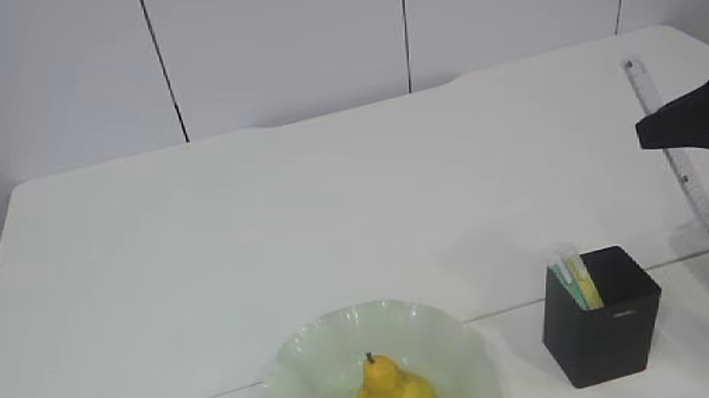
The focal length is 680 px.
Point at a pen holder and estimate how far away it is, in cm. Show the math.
Position in the image: (598, 344)
Edge pixels: (543, 332), (659, 299)
Span in pixels = √((659 - 543)² + (332 - 299)²) = 121 px
True span ≈ 11.8 cm
Distance = focal length × true span / span in pixels = 680 × 11.8 / 121 = 66.3 cm
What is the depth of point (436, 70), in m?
1.216
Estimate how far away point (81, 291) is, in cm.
89.7
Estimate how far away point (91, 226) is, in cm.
101.6
